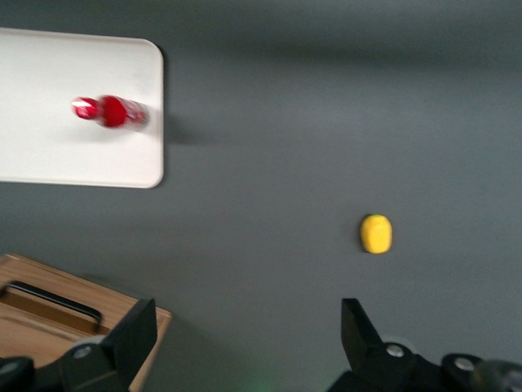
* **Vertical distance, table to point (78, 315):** 5 in
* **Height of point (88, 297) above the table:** 2 in
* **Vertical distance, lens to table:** 24 in
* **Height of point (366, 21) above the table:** 0 in
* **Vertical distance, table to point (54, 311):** 5 in
